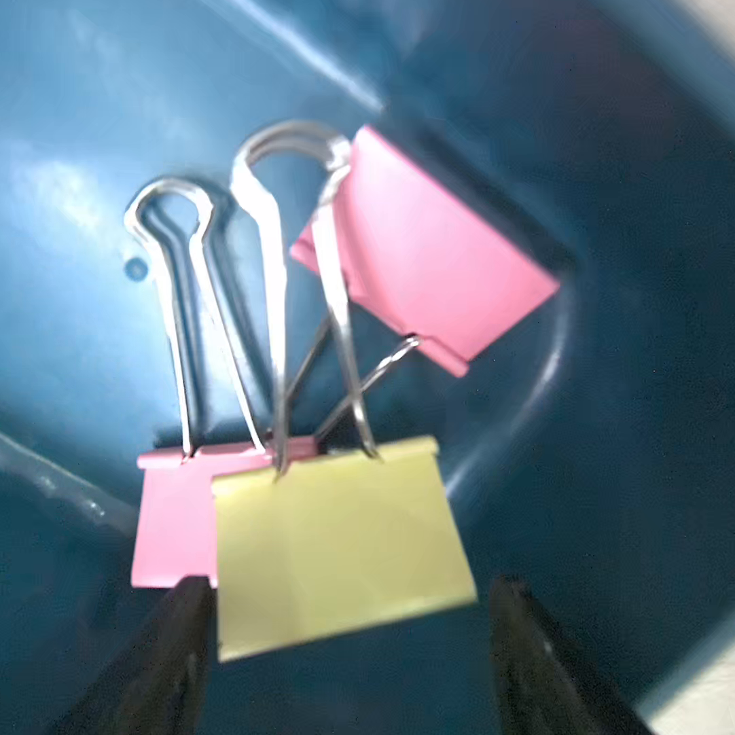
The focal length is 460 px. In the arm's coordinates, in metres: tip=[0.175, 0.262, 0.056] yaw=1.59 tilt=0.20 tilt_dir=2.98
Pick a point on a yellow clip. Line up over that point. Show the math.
Yellow clip: at (301, 556)
Spot straight below the gripper: (354, 609)
Gap right in the picture ≈ -0.011 m
Gap up in the picture ≈ 0.008 m
Picture right, in the arm's axes = (cos(yaw), sin(yaw)) = (cos(1.59), sin(1.59)) = (-0.019, 1.000)
Picture up, in the arm's axes = (-sin(yaw), cos(yaw)) = (-1.000, -0.019)
Move = gap right × picture right + gap up × picture up = -0.011 × (-0.019, 1.000) + 0.008 × (-1.000, -0.019) = (-0.008, -0.011) m
Target = tip + move = (0.175, 0.262) + (-0.008, -0.011) = (0.167, 0.251) m
Distance to move = √((-0.008)² + (-0.011)²) = 0.014 m
Already lined up (within 0.02 m)? 0.014 < 0.02, so yes
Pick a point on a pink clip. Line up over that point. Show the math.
Pink clip: at (437, 273)
Spot straight below the gripper: (354, 609)
Gap right in the picture ≈ 0.021 m
Gap up in the picture ≈ 0.061 m
Picture right, in the arm's axes = (cos(yaw), sin(yaw)) = (cos(1.59), sin(1.59)) = (-0.019, 1.000)
Picture up, in the arm's axes = (-sin(yaw), cos(yaw)) = (-1.000, -0.019)
Move = gap right × picture right + gap up × picture up = 0.021 × (-0.019, 1.000) + 0.061 × (-1.000, -0.019) = (-0.061, 0.020) m
Target = tip + move = (0.175, 0.262) + (-0.061, 0.020) = (0.114, 0.282) m
Distance to move = √((-0.061)² + 0.020²) = 0.064 m
Already lined up (within 0.02 m)? 0.064 ≥ 0.02, so no
